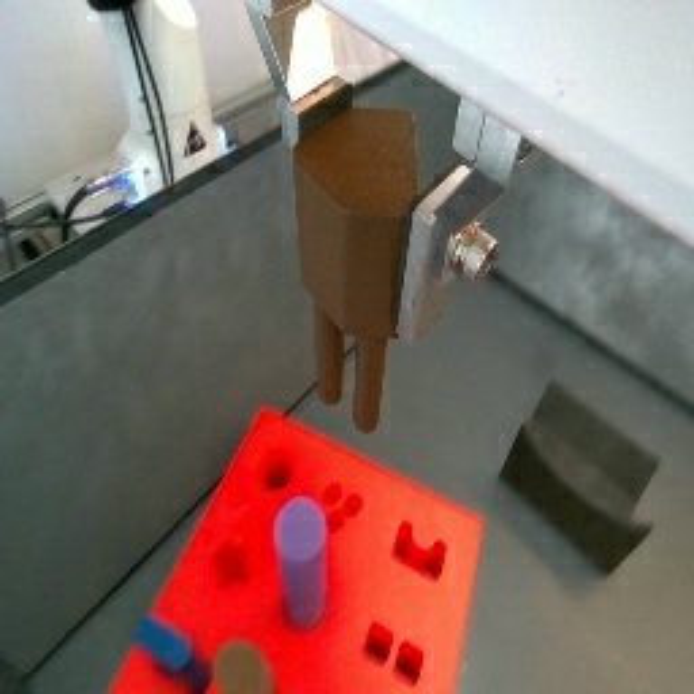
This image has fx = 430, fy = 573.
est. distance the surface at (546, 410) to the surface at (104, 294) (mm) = 474
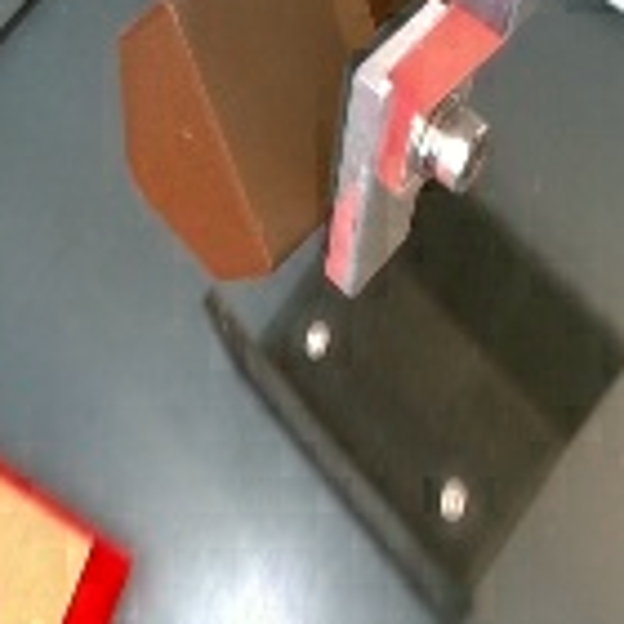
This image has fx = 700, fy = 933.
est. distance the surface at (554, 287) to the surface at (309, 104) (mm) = 179
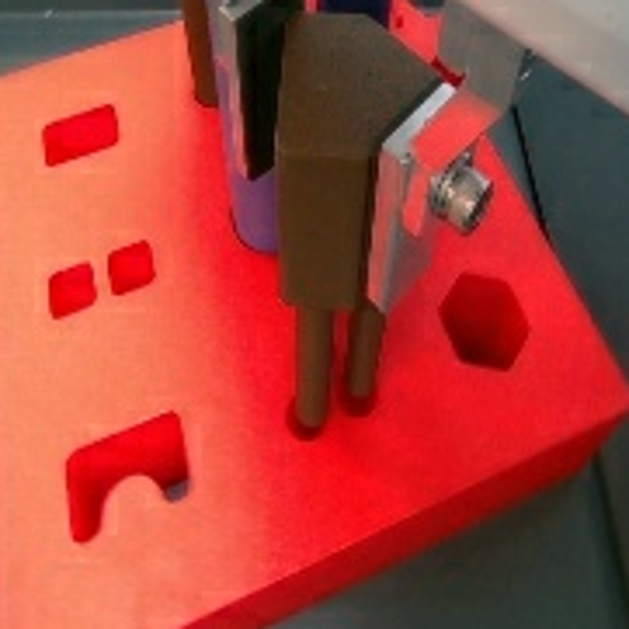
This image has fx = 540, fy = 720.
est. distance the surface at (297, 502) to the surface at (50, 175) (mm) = 164
